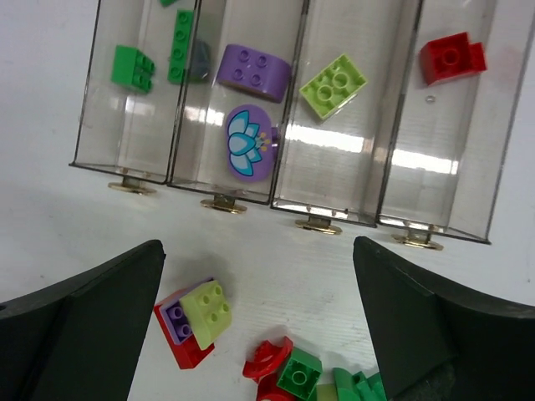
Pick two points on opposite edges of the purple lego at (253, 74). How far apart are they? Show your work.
Real span ≈ 3.3 cm
Endpoints: (248, 91), (261, 52)
Span in pixels = sqrt((261 - 248)^2 + (91 - 52)^2) = 41 px
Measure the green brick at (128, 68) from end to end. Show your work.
Real span ≈ 3.4 cm
Endpoints: (113, 65), (153, 73)
Span in pixels = sqrt((153 - 113)^2 + (73 - 65)^2) = 41 px
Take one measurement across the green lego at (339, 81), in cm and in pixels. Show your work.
Real span ≈ 4.6 cm
Endpoints: (311, 105), (356, 68)
Span in pixels = sqrt((356 - 311)^2 + (105 - 68)^2) = 58 px
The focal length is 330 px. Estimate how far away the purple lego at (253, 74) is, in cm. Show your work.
Depth = focal length * real span / span in pixels = 330 * 3.3 / 41 = 26.6 cm
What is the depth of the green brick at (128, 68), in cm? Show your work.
Depth = focal length * real span / span in pixels = 330 * 3.4 / 41 = 27.4 cm
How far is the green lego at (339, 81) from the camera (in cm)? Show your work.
Depth = focal length * real span / span in pixels = 330 * 4.6 / 58 = 26.2 cm
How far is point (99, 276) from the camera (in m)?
0.099
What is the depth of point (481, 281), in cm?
29.5
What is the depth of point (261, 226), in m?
0.309
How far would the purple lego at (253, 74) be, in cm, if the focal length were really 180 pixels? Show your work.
Depth = focal length * real span / span in pixels = 180 * 3.3 / 41 = 14.5 cm
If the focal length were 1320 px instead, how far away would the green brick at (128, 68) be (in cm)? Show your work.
Depth = focal length * real span / span in pixels = 1320 * 3.4 / 41 = 109.5 cm
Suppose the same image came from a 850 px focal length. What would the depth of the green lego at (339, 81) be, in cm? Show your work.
Depth = focal length * real span / span in pixels = 850 * 4.6 / 58 = 67.4 cm
